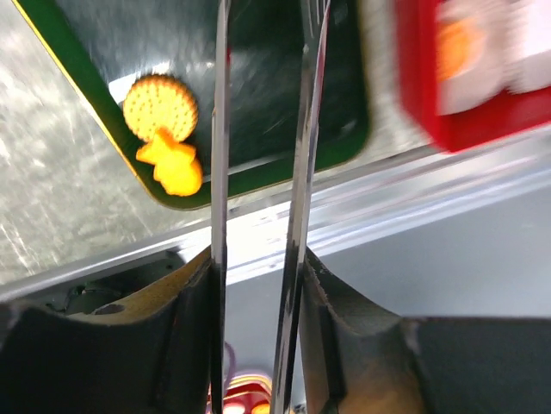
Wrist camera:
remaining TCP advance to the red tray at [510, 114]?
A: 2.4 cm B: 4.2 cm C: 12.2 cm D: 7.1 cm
C
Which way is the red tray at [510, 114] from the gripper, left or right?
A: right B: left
A
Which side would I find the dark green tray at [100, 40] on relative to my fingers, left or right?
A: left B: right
A
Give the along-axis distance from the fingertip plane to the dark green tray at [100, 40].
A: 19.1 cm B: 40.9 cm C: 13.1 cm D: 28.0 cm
C
